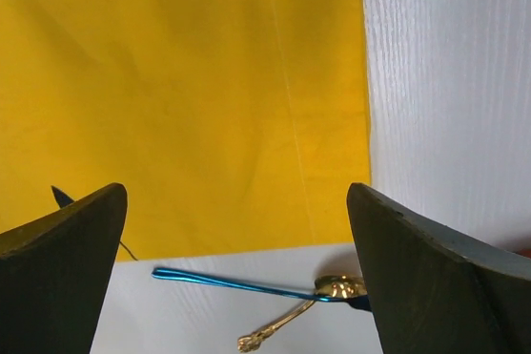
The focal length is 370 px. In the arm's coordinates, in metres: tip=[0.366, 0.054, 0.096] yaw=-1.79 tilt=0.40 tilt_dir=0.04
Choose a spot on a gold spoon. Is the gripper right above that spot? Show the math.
Gold spoon: pixel (335, 286)
Where the gripper would land: (252, 111)
Offset right in the image ≈ 0.065 m
Offset up in the image ≈ -0.142 m
Image right, in the arm's axes = (cos(yaw), sin(yaw)) = (cos(-1.79), sin(-1.79)) = (-0.217, -0.976)
Image up, in the arm's axes = (-sin(yaw), cos(yaw)) = (0.976, -0.217)
Move = offset right × image right + offset up × image up = 0.065 × (-0.217, -0.976) + (-0.142) × (0.976, -0.217) = (-0.153, -0.033) m
New position = tip + move = (0.366, 0.054) + (-0.153, -0.033) = (0.213, 0.021) m
Length of the move = √((-0.153)² + (-0.033)²) = 0.157 m
Lined up (within 0.02 m)? 0.157 ≥ 0.02, so no
